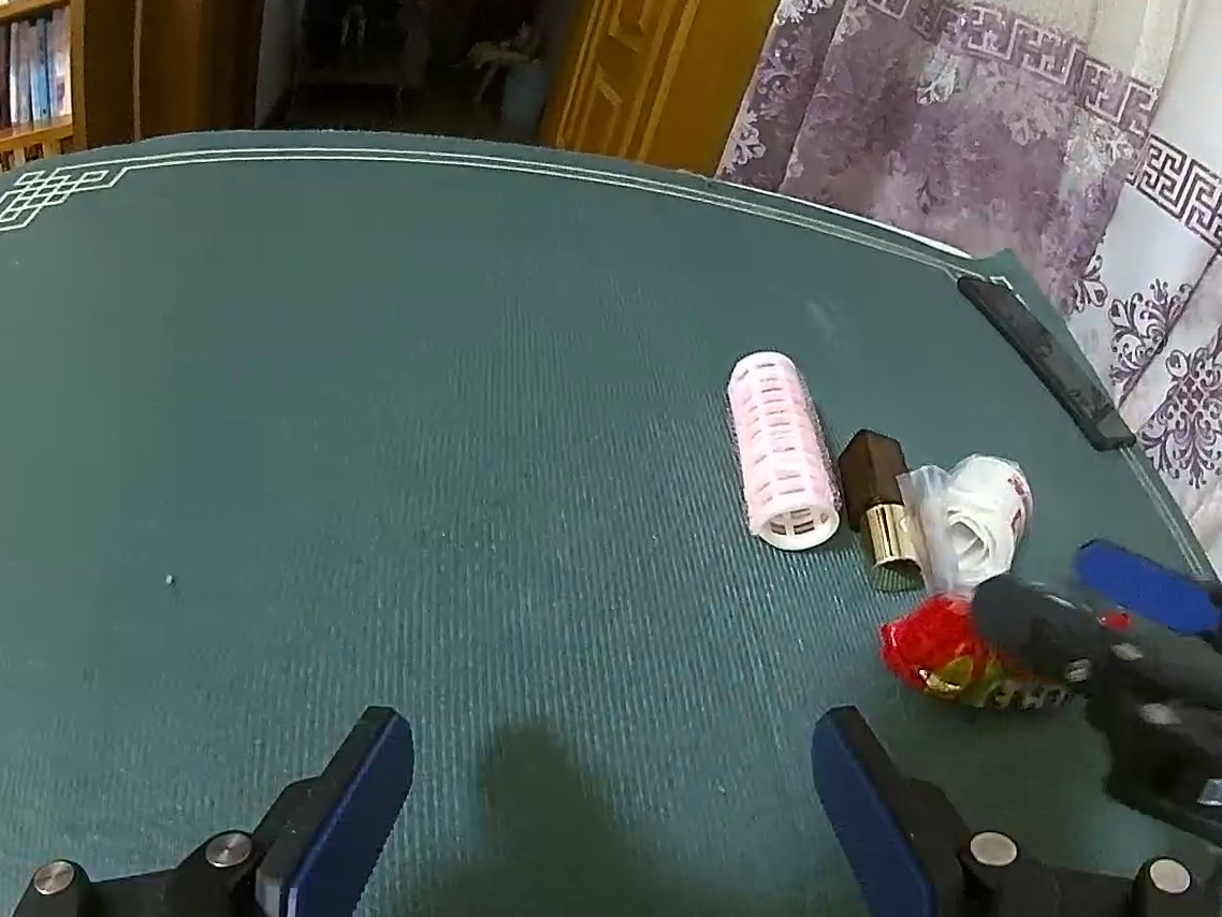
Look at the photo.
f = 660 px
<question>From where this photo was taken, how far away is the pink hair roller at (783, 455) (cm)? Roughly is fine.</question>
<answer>20 cm.</answer>
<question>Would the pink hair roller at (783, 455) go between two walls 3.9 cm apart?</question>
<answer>Yes.</answer>
